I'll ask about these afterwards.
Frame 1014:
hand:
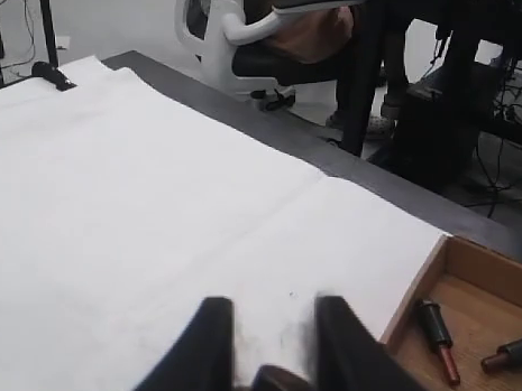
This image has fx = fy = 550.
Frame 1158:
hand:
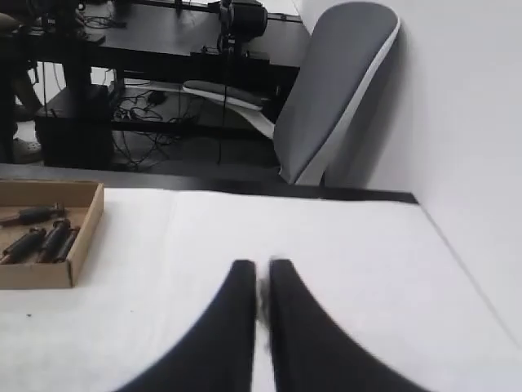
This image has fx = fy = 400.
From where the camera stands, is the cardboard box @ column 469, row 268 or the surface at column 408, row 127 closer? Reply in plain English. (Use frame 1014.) That's the cardboard box @ column 469, row 268.
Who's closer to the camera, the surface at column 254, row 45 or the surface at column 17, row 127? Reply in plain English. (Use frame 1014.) the surface at column 17, row 127
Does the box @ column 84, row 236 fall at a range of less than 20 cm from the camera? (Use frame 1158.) no
